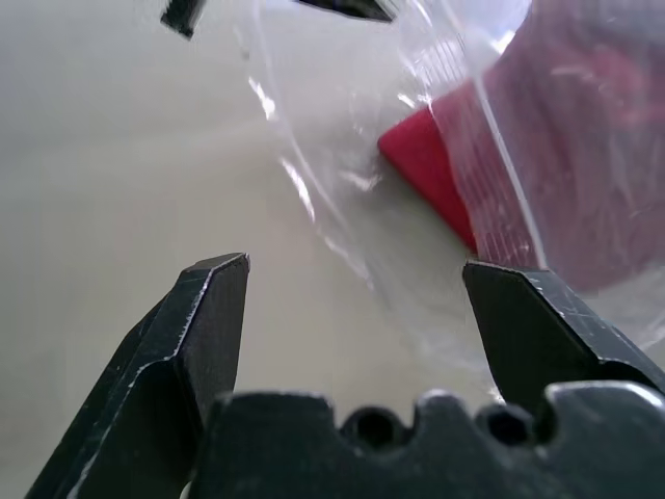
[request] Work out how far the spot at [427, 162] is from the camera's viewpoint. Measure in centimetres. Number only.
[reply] 22
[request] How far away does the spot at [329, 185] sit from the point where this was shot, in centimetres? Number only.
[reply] 24
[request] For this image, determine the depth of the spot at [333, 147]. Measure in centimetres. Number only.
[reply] 25
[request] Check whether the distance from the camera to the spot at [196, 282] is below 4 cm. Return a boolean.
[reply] False
